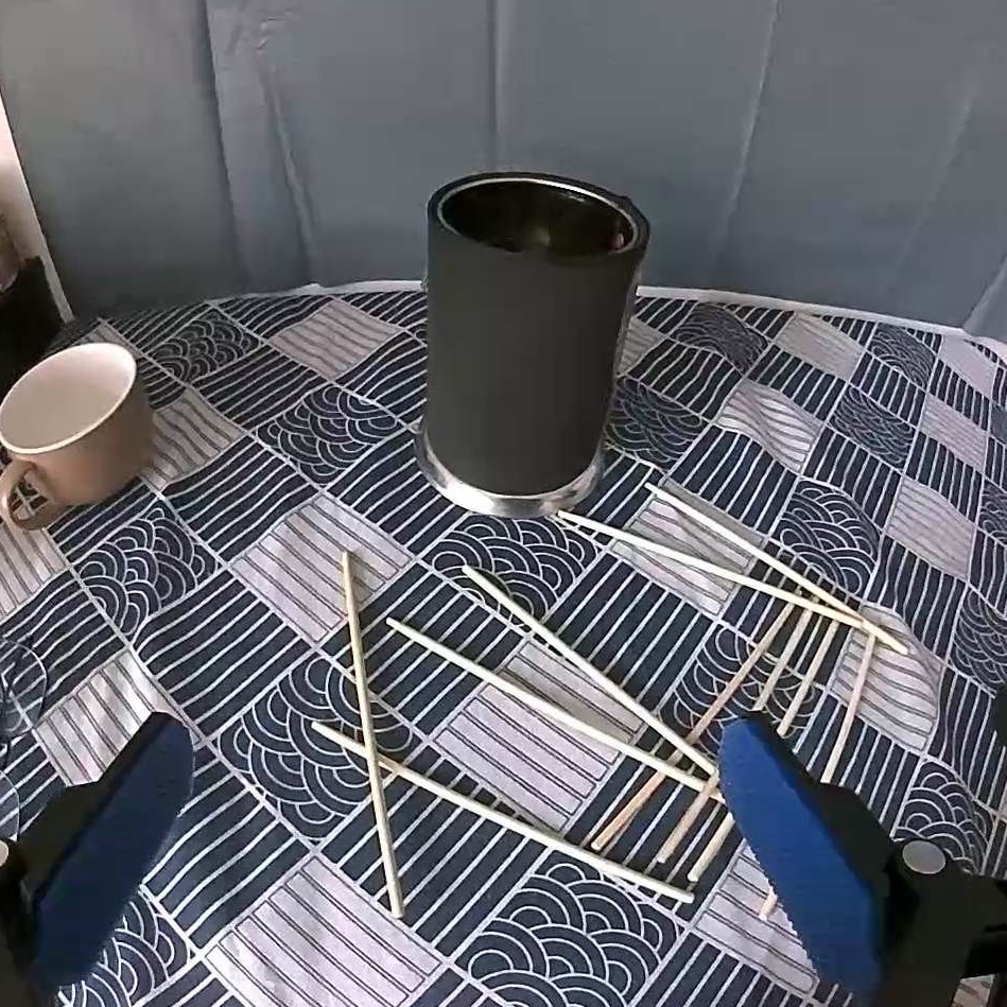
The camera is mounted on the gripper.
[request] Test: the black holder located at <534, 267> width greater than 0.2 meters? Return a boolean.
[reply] False
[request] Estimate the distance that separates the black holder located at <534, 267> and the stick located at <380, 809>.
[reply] Roughly 0.242 meters.
